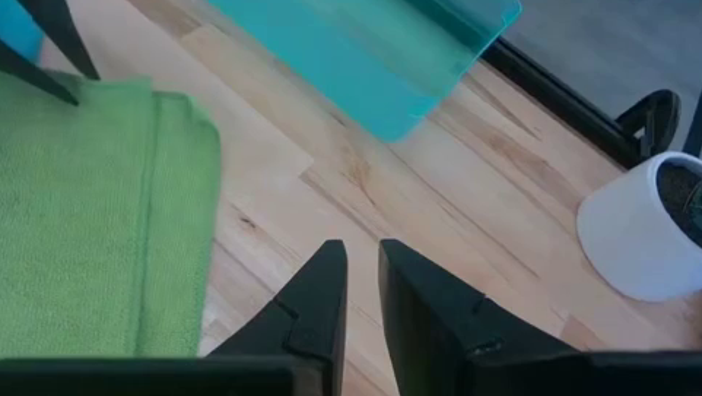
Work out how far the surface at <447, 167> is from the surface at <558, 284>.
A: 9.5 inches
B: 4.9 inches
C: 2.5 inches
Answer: B
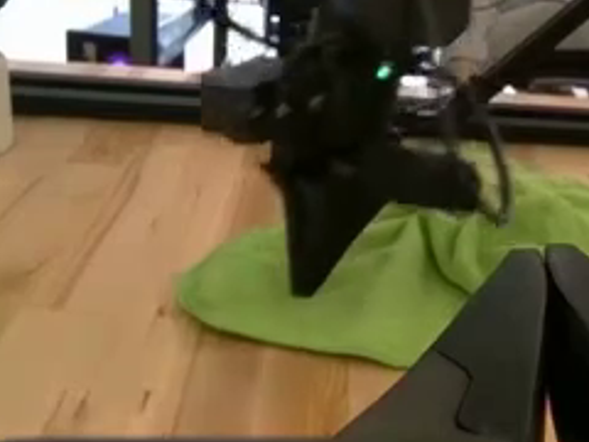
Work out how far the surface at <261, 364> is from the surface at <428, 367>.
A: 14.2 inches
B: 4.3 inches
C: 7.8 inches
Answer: A
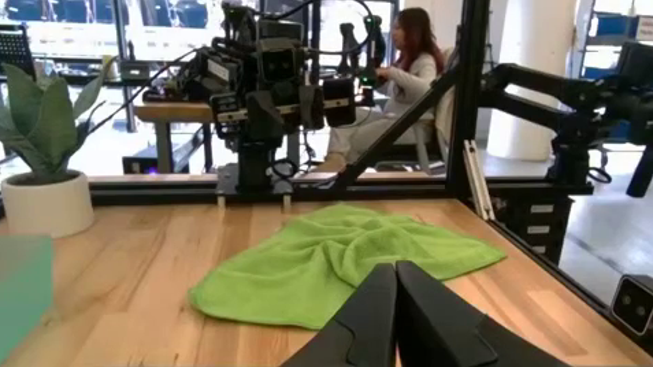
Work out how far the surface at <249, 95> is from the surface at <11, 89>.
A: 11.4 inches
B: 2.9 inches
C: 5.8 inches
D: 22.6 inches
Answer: A
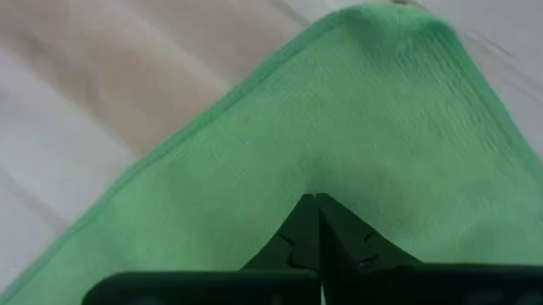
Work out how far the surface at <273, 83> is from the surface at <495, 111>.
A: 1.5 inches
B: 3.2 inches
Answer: B
